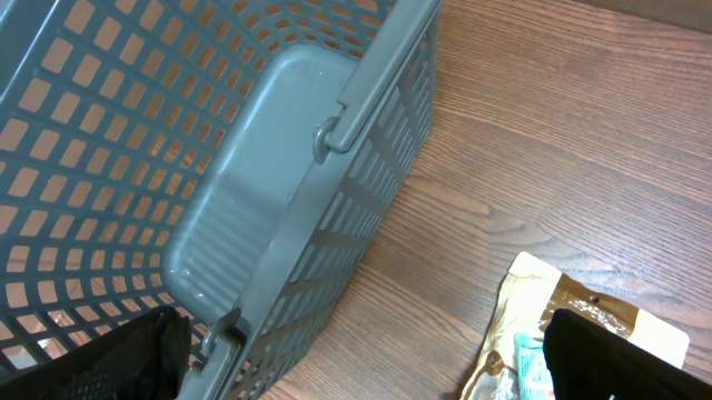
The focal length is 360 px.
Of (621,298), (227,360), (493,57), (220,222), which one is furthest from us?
(220,222)

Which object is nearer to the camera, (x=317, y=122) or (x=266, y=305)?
(x=266, y=305)

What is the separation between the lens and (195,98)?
40.0 centimetres

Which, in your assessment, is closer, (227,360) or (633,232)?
(227,360)

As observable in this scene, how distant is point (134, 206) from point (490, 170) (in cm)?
39.5

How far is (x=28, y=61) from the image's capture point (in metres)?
0.274

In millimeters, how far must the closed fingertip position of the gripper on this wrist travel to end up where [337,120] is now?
85

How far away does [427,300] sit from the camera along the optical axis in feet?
1.287

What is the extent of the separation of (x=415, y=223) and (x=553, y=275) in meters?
0.147

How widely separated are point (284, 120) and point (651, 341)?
44.5 centimetres

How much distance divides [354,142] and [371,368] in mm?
323

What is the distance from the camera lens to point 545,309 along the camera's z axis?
0.341 m

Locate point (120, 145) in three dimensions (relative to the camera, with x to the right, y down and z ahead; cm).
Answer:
(-23.3, -5.5, 35.4)

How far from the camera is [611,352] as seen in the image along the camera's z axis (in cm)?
7.0

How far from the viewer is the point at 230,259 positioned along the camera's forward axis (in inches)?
17.63

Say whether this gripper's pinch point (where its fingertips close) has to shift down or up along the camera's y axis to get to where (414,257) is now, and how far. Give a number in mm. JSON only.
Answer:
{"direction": "down", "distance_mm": 29}

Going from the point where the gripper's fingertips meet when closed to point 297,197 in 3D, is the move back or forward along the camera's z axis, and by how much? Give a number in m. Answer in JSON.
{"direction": "forward", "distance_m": 0.060}

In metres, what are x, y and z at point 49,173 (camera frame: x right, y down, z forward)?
(-0.270, -0.024, 0.314)

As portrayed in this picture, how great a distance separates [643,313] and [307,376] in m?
0.347

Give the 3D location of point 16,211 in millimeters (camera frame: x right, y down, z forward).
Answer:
(-292, 9, 306)

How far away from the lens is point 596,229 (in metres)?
0.358

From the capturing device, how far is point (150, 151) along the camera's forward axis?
0.385 m

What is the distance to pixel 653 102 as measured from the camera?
36.3cm

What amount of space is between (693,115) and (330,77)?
1.257ft

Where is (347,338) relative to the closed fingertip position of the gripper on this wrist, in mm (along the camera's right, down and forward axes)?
(-9, 123, 315)

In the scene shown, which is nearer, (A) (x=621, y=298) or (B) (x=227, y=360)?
(B) (x=227, y=360)

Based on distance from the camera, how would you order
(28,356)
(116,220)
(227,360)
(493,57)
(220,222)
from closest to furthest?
(227,360)
(28,356)
(116,220)
(493,57)
(220,222)
